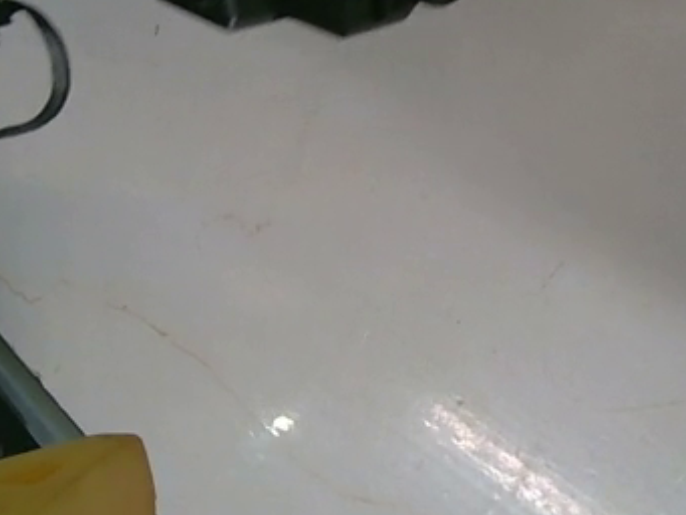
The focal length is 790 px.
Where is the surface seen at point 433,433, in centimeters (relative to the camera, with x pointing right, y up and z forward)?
(2.6, -4.9, 22.4)

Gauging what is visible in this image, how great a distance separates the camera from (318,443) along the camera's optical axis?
0.25 metres

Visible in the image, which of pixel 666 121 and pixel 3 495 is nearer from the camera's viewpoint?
pixel 3 495

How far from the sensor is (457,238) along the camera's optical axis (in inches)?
8.80

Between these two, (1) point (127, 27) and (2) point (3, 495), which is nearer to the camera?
(2) point (3, 495)

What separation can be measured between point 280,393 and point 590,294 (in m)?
0.11

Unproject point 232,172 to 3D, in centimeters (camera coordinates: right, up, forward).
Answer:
(-3.8, 3.0, 28.5)

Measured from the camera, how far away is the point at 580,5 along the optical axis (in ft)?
0.67

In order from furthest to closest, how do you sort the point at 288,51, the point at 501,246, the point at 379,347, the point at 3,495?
the point at 288,51, the point at 379,347, the point at 501,246, the point at 3,495

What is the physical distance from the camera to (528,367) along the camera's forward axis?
0.21 m

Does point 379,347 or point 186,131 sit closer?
point 379,347

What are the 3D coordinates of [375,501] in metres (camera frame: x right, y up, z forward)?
(0.010, -0.070, 0.235)

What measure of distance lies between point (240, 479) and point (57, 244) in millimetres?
139

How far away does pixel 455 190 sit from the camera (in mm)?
225

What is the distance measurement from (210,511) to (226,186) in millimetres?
110

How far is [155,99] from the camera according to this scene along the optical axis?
0.32 m

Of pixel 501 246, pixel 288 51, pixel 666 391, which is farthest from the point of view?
pixel 288 51

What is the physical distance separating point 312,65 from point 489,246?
0.09 metres

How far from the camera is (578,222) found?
0.20 metres

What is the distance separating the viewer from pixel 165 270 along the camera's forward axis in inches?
11.89

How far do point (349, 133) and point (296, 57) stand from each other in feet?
0.12

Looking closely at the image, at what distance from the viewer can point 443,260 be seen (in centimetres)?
22.6

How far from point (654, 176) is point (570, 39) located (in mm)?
46
